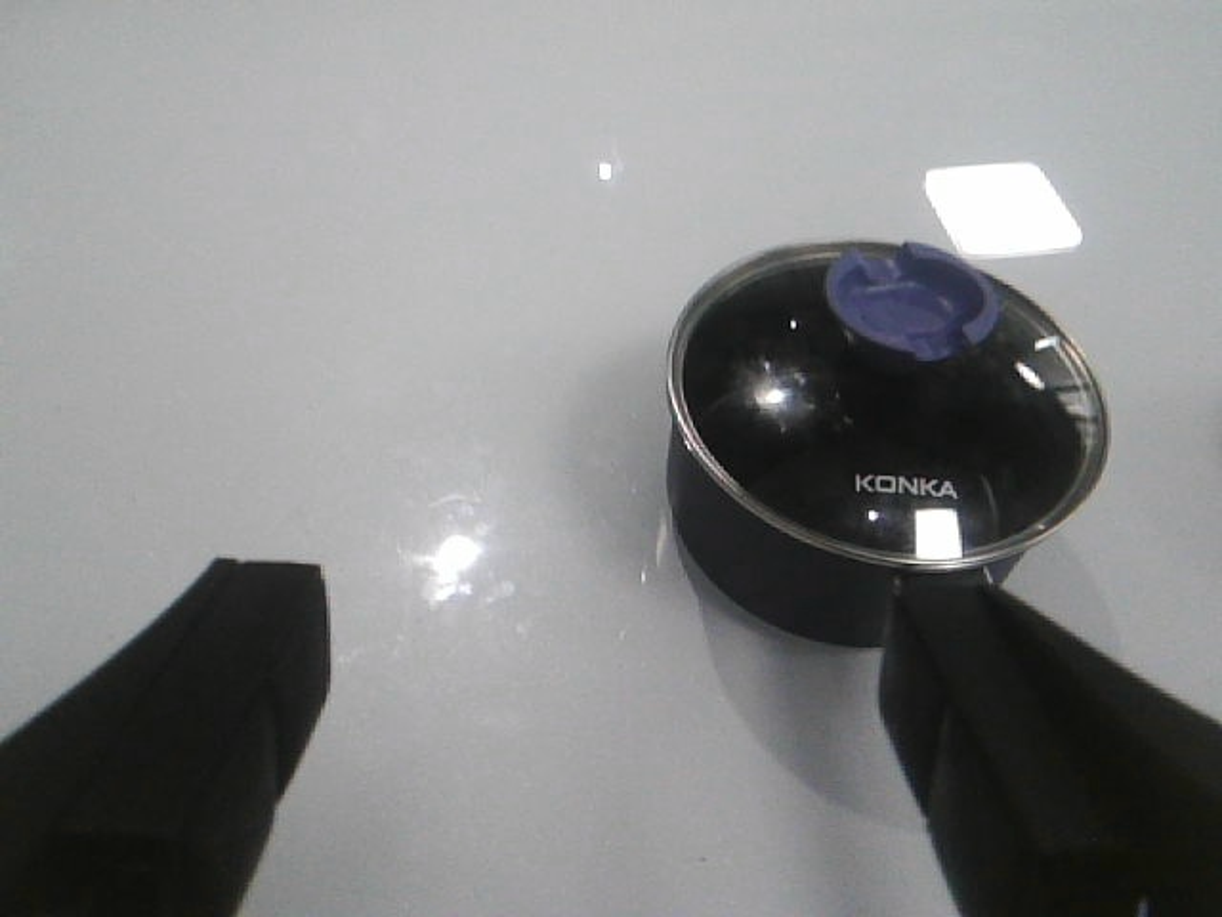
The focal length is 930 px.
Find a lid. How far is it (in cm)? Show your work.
Location: (871, 392)
Edges: (673, 405), (1102, 405)
Size in pixels = 1102 - 673 = 429 px
True size: about 16.9 cm
Depth = focal length * true size / size in pixels = 930 * 16.9 / 429 = 36.6 cm
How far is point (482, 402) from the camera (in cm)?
47.9
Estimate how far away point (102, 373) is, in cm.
48.5
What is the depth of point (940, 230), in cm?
56.7
